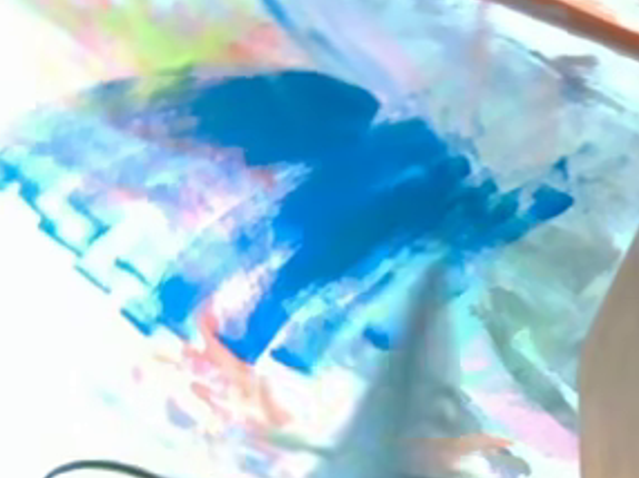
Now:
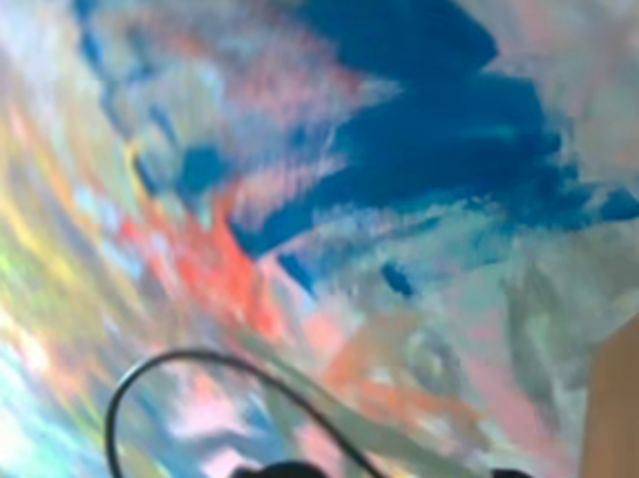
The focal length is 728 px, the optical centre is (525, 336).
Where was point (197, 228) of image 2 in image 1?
[195, 352]
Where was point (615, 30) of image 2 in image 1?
[471, 43]
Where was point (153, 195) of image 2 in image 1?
[148, 335]
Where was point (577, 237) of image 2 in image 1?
[521, 245]
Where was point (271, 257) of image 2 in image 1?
[266, 356]
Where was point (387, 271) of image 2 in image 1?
[368, 334]
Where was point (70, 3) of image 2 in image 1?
[19, 194]
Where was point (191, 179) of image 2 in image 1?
[172, 310]
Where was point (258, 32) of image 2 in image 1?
[173, 162]
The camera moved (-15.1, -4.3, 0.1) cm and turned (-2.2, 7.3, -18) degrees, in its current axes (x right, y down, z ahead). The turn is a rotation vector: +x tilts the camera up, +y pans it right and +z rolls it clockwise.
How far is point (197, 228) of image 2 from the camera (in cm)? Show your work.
In image 1: (195, 352)
Lens distortion: small
Without the rotation = (195, 352) rotated by (2.2, -7.3, 18) degrees = (93, 199)
Shift in x = 93 - 197 = -104 px
Pixels from centre = 93 - 525 = -432 px
Depth = (focal length · move right - pixels from centre · move ahead) / shift = (728 · (-15.1) - (-432) · 0.1) / (-104) = (-10992.8 - (-43.2)) / (-104) = -10949.6 / (-104) = 105.3 cm
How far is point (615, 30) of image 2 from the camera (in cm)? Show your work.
In image 1: (471, 43)
Lens distortion: small
Without the rotation = (471, 43) rotated by (2.2, -7.3, 18) degrees = (477, -10)
Shift in x = 477 - 615 = -138 px
Pixels from centre = 477 - 525 = -48 px
Depth = (focal length · move right - pixels from centre · move ahead) / shift = (728 · (-15.1) - (-48) · 0.1) / (-138) = (-10992.8 - (-4.8)) / (-138) = -10988 / (-138) = 79.6 cm
